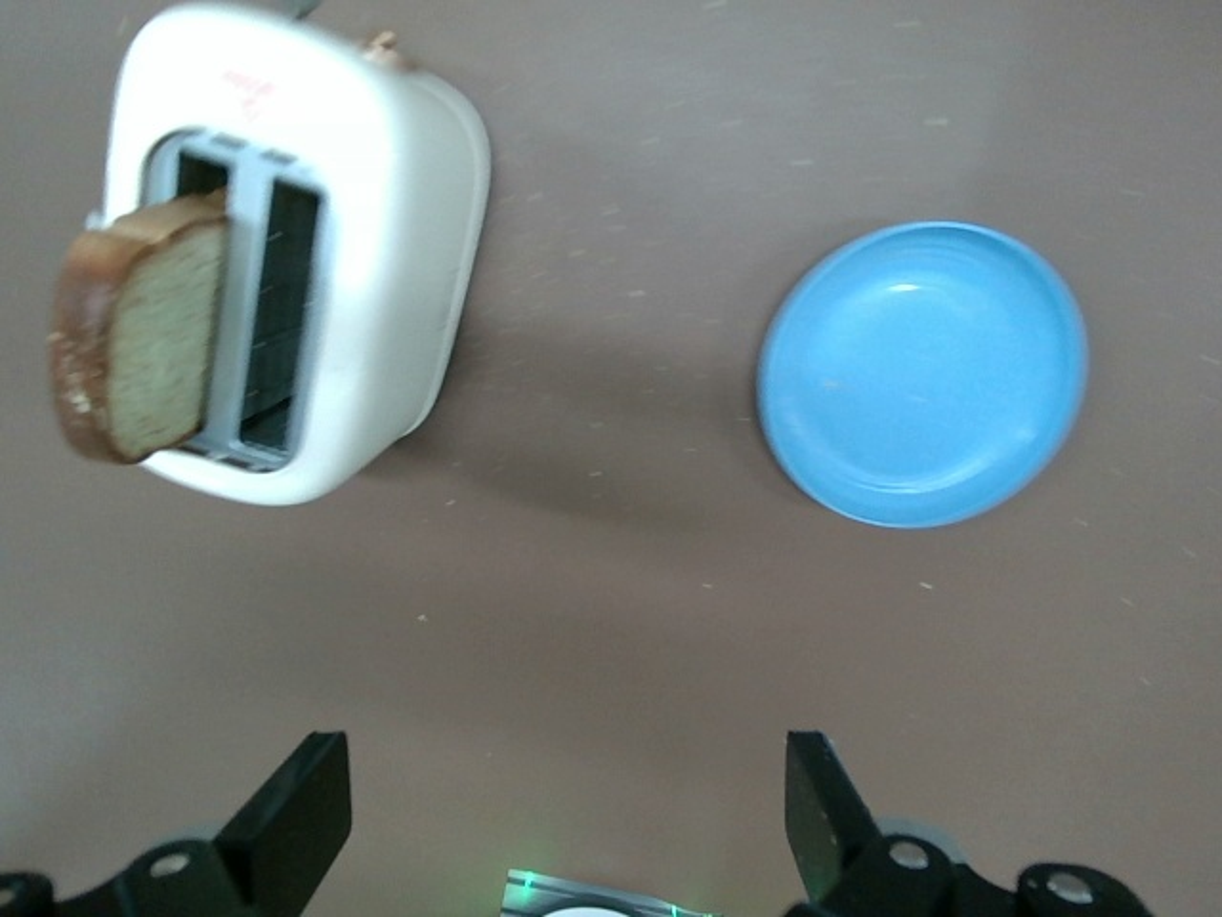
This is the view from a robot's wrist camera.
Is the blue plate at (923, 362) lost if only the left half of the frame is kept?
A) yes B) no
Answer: A
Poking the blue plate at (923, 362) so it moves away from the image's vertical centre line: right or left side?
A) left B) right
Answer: A
